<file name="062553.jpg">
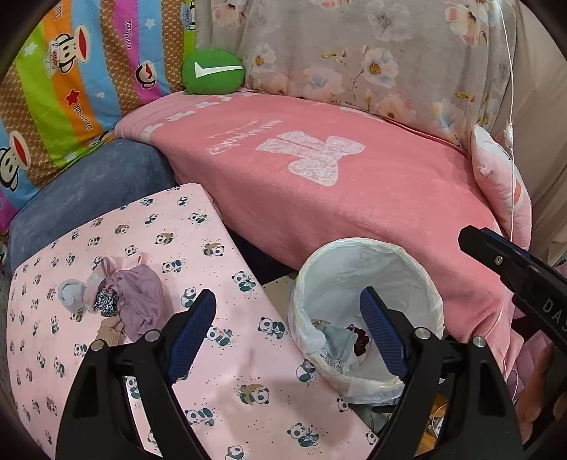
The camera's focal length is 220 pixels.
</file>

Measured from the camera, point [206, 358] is 22.2 centimetres away.
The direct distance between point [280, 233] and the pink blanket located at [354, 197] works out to 18.4 centimetres.
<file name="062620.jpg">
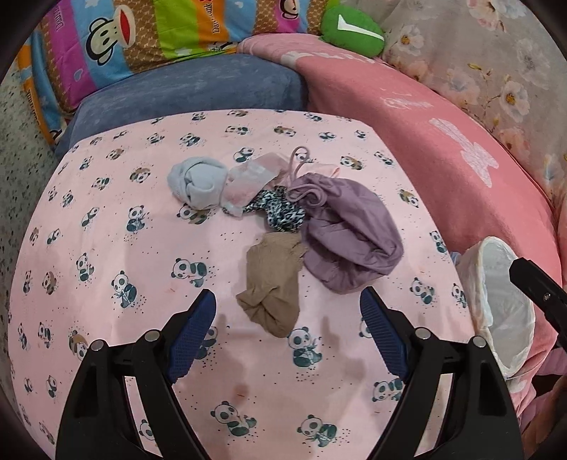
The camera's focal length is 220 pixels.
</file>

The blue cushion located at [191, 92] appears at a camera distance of 42.0 centimetres.
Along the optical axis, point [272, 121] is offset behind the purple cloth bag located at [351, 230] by 14.8 centimetres.
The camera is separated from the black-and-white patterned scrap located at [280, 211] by 20.3 centimetres.
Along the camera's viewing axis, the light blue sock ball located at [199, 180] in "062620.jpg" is 19.0 centimetres out.
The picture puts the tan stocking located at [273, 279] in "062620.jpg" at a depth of 17.1 centimetres.
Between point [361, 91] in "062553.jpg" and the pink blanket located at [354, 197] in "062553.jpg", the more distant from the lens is point [361, 91] in "062553.jpg".
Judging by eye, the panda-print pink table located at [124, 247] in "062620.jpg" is 18.1 centimetres from the camera.
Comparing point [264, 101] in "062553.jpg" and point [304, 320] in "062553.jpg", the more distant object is point [264, 101] in "062553.jpg".
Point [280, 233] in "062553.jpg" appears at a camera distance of 49.1 centimetres.
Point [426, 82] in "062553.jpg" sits 56.5 centimetres from the camera.
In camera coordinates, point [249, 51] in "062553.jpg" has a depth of 83.9 centimetres.
